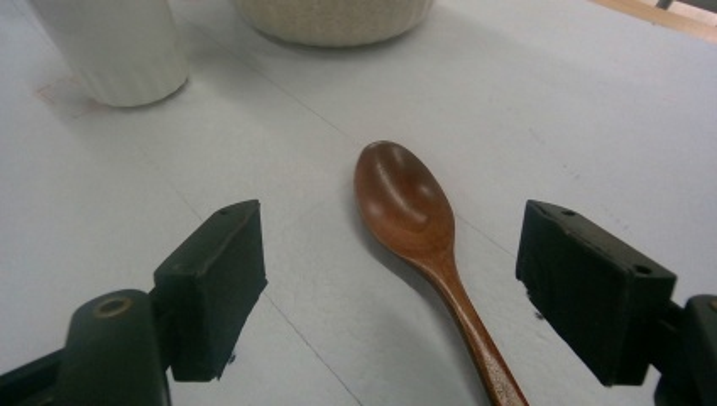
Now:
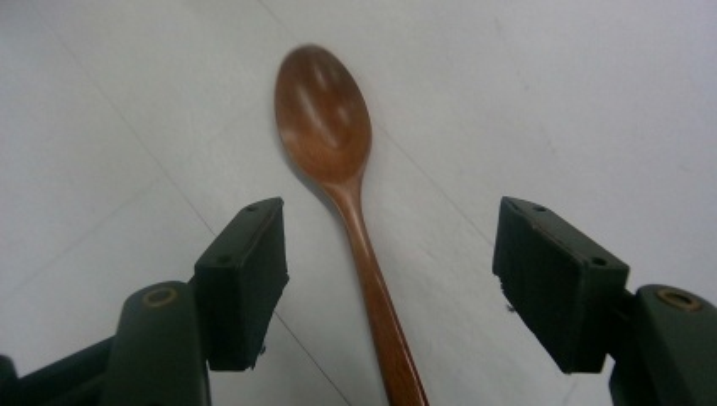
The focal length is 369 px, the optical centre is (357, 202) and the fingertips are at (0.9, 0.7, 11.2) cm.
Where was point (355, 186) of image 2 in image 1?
[449, 260]
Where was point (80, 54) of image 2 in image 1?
[157, 161]
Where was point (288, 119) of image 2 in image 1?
[370, 198]
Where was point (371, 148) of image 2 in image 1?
[454, 225]
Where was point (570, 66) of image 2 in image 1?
[609, 160]
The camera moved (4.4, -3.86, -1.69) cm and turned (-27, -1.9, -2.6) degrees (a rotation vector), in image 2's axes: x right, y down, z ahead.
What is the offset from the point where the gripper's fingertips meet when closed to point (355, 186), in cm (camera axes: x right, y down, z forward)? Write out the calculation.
In image 1: (449, 260)
Lens distortion: small
Corrected for the turn = (449, 260) rotated by (27, 1.9, 2.6) degrees = (467, 86)
Shift in x = 467 - 355 = 112 px
Pixels from centre = 467 - 357 = 110 px
Depth = (focal length × move right - pixels from centre × move ahead) / shift = (369 × 4.4 - 110 × (-1.69)) / 112 = (1623.6 - (-185.9)) / 112 = 1809.5 / 112 = 16.2 cm
Right of the camera = (x - centre x) × depth / focal length = (355 - 357) × 16.2 / 369 = -0.1 cm
Down from the camera = (y - centre y) × depth / focal length = (186 - 202) × 16.2 / 369 = -0.7 cm
Offset = (right, down, depth) - fingertips = (-0.1, -0.7, 16.2) - (0.9, 0.7, 11.2) = (-1.0, -1.4, 5.0) cm
Would the fingertips close on that exact spot? no
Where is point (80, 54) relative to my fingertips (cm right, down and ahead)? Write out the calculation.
In image 1: (157, 161)
Lens distortion: small
Corrected for the turn = (157, 161) rotated by (27, 1.9, 2.6) degrees = (143, -49)
Shift in y = -49 - 54 = -103 px
Pixels from centre = -49 - 202 = -251 px
Depth = (focal length × move down - pixels from centre × move ahead) / shift = (369 × (-3.86) - (-251) × (-1.69)) / (-103) = (-1424.34 - 424.19) / (-103) = -1848.53 / (-103) = 17.9 cm
Right of the camera ≈ -13.6 cm
Down from the camera ≈ -7.2 cm
Offset = (right, down, depth) - fingertips = (-13.6, -7.2, 17.9) - (0.9, 0.7, 11.2) = (-14.5, -7.9, 6.7) cm
Would the fingertips close on that exact spot? no
